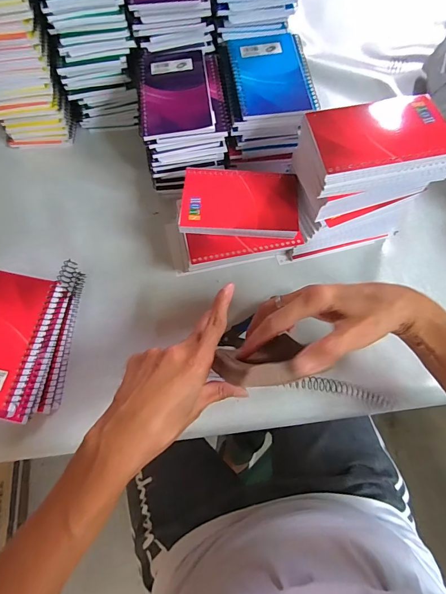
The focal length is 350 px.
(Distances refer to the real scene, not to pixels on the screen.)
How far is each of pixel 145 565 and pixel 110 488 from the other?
32.9cm

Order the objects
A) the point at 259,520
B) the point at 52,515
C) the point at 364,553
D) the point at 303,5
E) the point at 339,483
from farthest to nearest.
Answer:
the point at 303,5 → the point at 339,483 → the point at 259,520 → the point at 364,553 → the point at 52,515

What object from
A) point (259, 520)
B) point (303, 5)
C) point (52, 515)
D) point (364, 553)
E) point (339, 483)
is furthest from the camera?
point (303, 5)

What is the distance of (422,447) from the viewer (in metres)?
1.190

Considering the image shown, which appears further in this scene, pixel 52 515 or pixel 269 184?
pixel 269 184

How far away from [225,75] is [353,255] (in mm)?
278

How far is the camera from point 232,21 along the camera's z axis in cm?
40.0

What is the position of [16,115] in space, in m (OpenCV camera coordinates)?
(-0.282, -0.249, 0.445)

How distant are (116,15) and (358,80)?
0.386m

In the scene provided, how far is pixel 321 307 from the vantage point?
0.292m

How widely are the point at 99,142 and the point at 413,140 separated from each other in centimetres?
42.1

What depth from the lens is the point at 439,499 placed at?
1.181 meters

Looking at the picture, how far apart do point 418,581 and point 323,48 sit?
728 mm

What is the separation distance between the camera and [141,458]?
0.261 meters

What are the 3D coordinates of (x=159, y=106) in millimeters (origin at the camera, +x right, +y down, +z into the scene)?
(-74, -223, 385)

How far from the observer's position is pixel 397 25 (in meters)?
0.592

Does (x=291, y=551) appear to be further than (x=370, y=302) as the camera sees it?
Yes

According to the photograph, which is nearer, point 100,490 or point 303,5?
point 100,490

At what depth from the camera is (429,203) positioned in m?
0.468

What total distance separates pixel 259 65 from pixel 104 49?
194 millimetres

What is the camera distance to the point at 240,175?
40.1 centimetres

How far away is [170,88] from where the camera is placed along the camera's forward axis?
396mm

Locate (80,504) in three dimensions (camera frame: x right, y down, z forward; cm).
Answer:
(-10.0, 14.3, 24.8)
